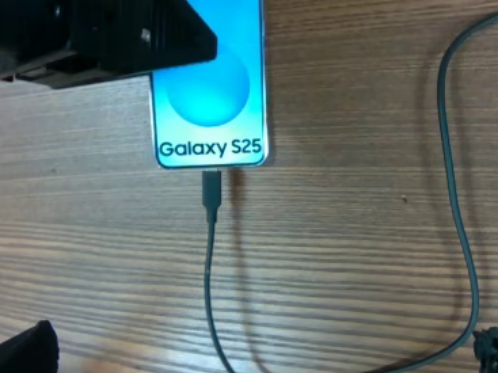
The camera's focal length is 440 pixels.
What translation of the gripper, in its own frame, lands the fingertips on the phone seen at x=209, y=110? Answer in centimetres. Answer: 3.9 centimetres left, then 0.2 centimetres up, then 19.7 centimetres forward
